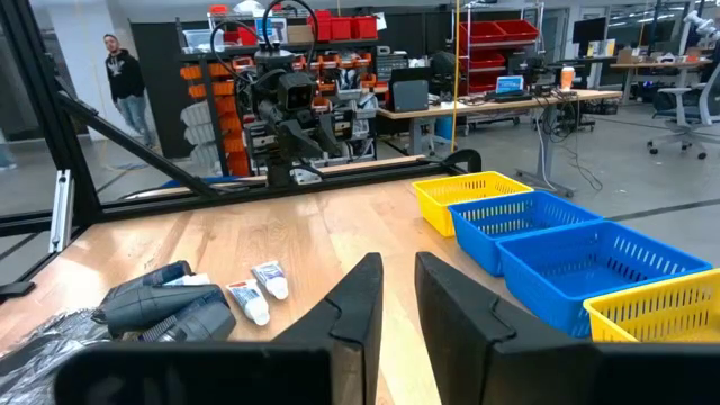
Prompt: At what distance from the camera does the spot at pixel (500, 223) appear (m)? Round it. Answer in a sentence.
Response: The depth is 0.51m.

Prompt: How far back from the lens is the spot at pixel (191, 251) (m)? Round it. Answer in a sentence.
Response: That's 0.55m.

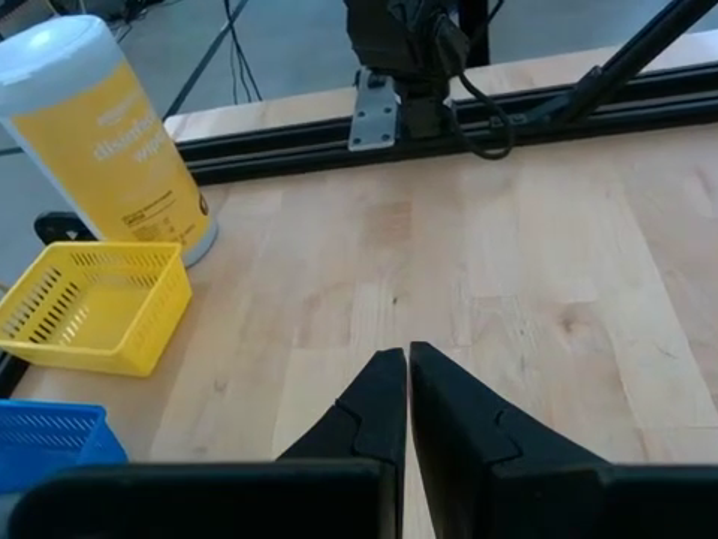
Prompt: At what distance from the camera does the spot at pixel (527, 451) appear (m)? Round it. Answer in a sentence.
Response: The depth is 0.06m.

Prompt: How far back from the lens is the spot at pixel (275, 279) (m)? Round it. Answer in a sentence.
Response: That's 0.44m.

